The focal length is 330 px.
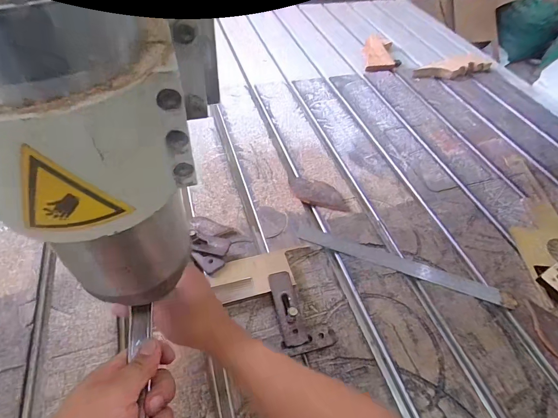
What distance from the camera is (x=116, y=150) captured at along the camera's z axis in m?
0.17

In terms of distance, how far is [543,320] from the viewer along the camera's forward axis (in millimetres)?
455

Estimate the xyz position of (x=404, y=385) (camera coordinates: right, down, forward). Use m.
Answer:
(0.151, 0.213, 0.402)

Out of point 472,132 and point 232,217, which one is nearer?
point 232,217

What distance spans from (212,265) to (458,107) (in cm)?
70.2

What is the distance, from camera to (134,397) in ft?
0.78

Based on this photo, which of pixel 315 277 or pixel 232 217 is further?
pixel 232 217

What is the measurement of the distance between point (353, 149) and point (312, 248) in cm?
25.9

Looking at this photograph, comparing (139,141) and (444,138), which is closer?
(139,141)

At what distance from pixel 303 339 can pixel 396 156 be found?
1.389ft

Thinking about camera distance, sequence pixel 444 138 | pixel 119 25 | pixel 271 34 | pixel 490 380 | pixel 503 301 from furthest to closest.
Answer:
pixel 271 34, pixel 444 138, pixel 503 301, pixel 490 380, pixel 119 25

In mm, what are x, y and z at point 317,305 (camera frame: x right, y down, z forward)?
(53, 132, 457)

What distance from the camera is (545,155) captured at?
0.70 m

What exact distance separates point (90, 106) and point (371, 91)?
0.78 metres

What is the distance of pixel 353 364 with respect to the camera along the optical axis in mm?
410

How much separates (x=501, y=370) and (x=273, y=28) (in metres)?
1.04

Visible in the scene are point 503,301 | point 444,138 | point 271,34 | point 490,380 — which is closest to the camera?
point 490,380

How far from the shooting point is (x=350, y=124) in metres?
0.73

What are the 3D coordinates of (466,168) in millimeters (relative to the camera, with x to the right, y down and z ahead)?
(363, -78, 647)

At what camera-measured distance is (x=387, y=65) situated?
0.89 m

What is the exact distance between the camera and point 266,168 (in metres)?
0.62

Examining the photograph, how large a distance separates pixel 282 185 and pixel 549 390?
1.503 ft

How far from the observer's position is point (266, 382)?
291 millimetres
